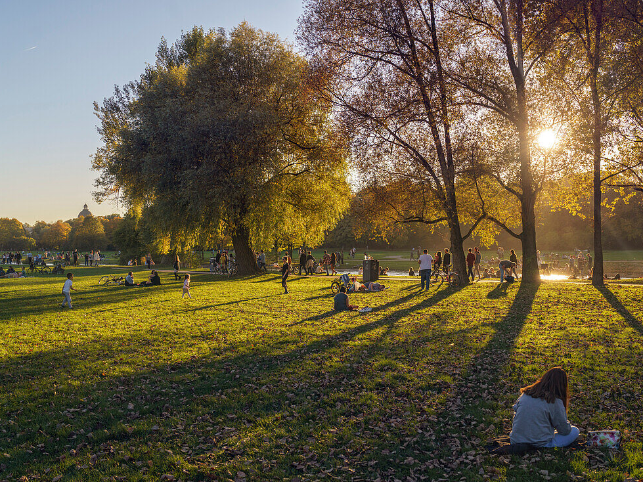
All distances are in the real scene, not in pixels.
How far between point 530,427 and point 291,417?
3586mm

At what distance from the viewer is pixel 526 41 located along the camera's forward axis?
22756 mm

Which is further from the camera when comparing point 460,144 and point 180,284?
point 180,284

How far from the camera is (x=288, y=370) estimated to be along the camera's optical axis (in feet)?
31.3

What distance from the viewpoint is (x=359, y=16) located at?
2263 centimetres

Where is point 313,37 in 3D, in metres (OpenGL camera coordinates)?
(-0.42, 11.11, -24.00)

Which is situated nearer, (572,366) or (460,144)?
(572,366)

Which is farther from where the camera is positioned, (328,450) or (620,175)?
(620,175)

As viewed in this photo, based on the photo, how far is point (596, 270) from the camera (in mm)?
21890

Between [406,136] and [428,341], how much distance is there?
1545cm

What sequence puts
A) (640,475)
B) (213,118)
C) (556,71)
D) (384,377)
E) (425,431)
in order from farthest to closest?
(213,118)
(556,71)
(384,377)
(425,431)
(640,475)

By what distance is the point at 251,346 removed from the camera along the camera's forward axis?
38.2 feet

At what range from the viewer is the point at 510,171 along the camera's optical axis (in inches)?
930

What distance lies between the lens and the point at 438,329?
1316 cm

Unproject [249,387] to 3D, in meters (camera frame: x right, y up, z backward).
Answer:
(-1.39, -2.83, -8.58)

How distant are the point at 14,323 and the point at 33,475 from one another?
12041 mm

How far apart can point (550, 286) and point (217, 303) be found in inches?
661

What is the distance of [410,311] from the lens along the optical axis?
16670 mm

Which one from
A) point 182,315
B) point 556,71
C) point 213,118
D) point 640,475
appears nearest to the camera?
point 640,475

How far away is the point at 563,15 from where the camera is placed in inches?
780

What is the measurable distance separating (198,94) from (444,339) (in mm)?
24215

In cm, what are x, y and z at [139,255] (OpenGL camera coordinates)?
(-2505, -195, -6162)

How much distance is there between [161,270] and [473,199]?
32.3 metres
